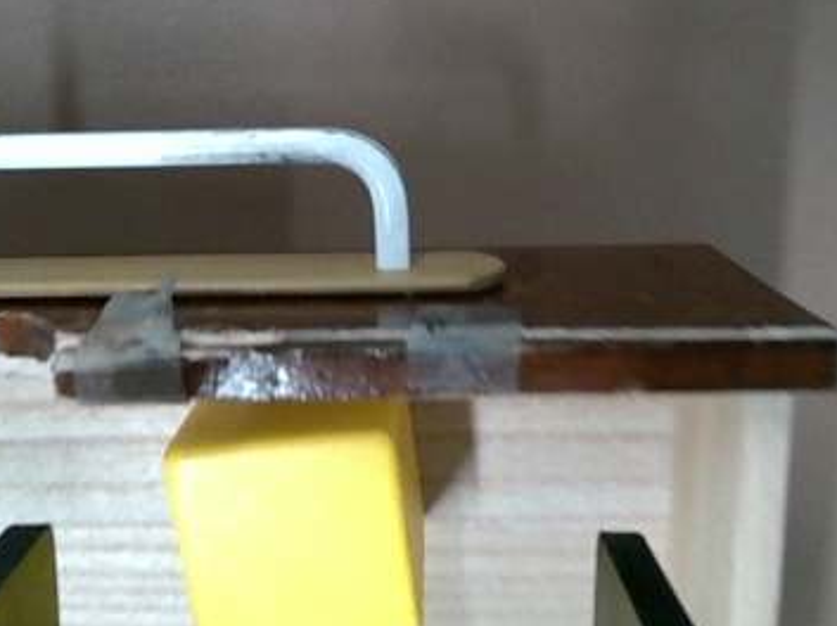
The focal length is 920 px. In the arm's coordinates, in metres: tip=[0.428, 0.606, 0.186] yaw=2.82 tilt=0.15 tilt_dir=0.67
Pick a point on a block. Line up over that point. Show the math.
Block: at (295, 525)
Where the gripper would land: (350, 483)
Error right in the picture ≈ -0.011 m
Error up in the picture ≈ -0.010 m
Picture right, in the arm's axes = (cos(yaw), sin(yaw)) = (cos(2.82), sin(2.82)) = (-0.949, 0.316)
Picture up, in the arm's axes = (-sin(yaw), cos(yaw)) = (-0.316, -0.949)
Move = error right * picture right + error up * picture up = -0.011 * (-0.949, 0.316) + (-0.010) * (-0.316, -0.949) = (0.014, 0.006) m
New position = tip + move = (0.428, 0.606) + (0.014, 0.006) = (0.442, 0.612) m
Length of the move = sqrt(0.014^2 + 0.006^2) = 0.015 m
Lined up before the move (within 0.02 m)? 0.015 < 0.02, so yes
